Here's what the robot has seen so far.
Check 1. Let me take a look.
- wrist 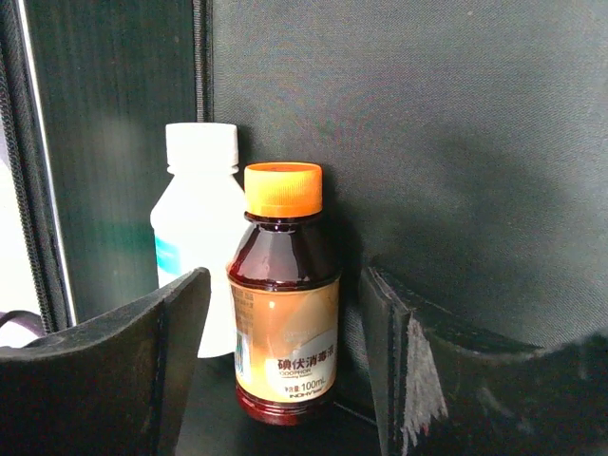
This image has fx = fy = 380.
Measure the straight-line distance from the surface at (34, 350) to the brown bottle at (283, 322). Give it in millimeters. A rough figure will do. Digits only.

79

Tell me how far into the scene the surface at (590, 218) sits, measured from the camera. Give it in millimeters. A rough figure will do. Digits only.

110

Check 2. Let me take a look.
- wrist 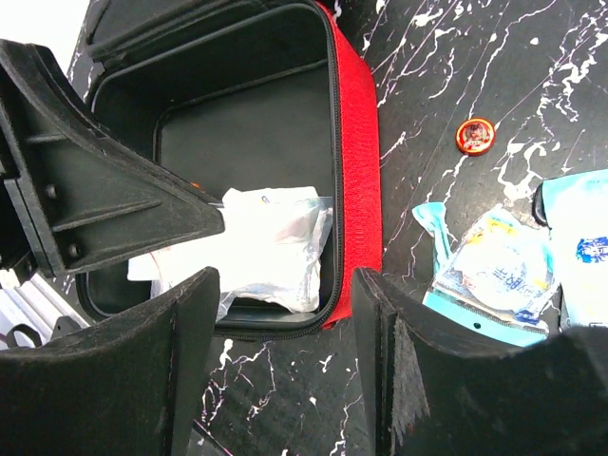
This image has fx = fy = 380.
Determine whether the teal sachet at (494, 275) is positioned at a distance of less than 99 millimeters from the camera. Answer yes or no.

No.

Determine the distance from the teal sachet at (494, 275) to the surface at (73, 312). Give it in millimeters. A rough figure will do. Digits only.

483

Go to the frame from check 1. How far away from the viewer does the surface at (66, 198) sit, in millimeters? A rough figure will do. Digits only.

135

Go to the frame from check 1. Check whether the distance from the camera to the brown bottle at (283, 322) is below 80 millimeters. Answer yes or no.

No.

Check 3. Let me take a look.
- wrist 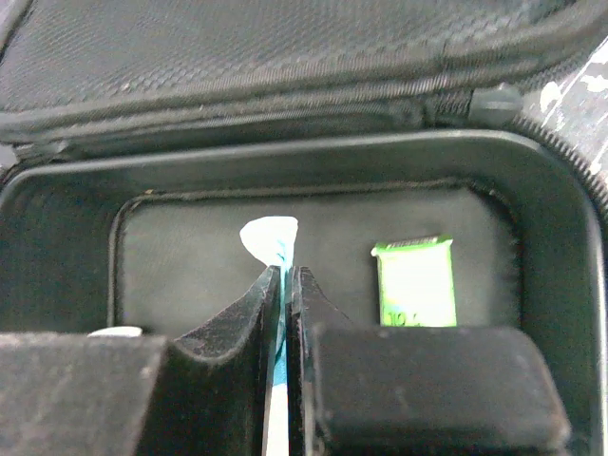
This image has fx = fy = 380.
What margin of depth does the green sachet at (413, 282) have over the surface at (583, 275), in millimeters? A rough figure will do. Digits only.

58

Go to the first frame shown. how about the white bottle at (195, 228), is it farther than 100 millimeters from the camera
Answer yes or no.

Yes.

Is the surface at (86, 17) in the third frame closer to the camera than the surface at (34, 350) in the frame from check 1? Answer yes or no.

No.

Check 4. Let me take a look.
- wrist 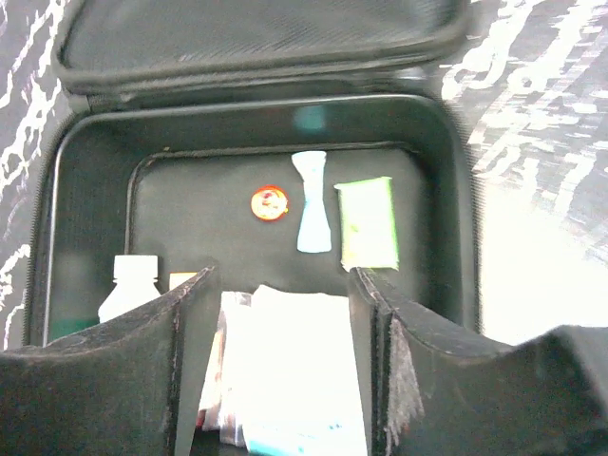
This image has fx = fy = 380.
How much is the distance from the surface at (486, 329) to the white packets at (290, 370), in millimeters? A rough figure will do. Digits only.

139

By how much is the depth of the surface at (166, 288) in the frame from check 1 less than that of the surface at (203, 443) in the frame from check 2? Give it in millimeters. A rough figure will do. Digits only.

251

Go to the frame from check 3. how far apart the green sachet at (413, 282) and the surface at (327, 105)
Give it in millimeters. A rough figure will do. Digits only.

89

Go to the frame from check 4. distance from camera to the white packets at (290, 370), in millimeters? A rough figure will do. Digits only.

225

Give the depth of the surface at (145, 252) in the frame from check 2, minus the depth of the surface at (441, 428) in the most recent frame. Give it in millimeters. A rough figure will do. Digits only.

125

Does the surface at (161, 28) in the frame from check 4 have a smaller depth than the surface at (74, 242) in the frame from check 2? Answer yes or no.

No.

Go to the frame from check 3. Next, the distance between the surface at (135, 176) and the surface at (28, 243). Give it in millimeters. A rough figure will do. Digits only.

70

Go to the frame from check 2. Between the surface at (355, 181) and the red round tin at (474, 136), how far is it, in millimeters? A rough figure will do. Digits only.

95

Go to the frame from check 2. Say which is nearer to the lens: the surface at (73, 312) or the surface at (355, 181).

surface at (355, 181)

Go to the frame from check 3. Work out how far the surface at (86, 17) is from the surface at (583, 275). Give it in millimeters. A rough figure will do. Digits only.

214

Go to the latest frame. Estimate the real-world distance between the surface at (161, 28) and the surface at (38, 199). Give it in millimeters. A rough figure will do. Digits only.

129

